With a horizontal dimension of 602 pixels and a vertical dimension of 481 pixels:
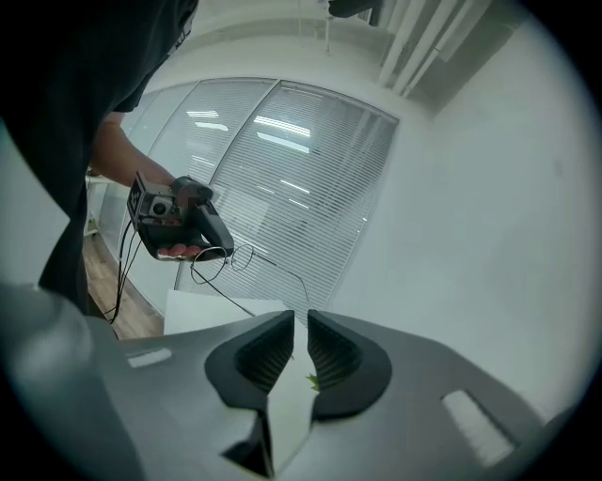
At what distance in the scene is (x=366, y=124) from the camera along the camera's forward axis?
2.671ft

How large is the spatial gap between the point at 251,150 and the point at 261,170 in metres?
0.177

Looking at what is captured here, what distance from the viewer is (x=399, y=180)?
0.733 m

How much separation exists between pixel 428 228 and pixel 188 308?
1.086 meters

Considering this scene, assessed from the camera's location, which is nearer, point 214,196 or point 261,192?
point 214,196

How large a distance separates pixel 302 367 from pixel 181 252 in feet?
1.697

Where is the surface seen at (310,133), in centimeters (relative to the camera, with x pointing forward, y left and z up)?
(82.1, -6.7, 70.6)

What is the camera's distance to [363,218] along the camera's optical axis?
0.806 meters

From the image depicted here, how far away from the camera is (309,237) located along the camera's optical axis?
81.4 centimetres

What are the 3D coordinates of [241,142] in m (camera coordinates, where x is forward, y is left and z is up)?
(0.828, 0.412, 0.671)

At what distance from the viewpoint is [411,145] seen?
2.353 ft

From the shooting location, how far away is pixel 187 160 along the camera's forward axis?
850 mm

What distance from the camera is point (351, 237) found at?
0.806 m

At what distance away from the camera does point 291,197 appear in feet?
2.685

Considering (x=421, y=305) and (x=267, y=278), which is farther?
(x=267, y=278)

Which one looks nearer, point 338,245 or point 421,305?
point 421,305

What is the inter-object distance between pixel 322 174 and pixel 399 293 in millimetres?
776
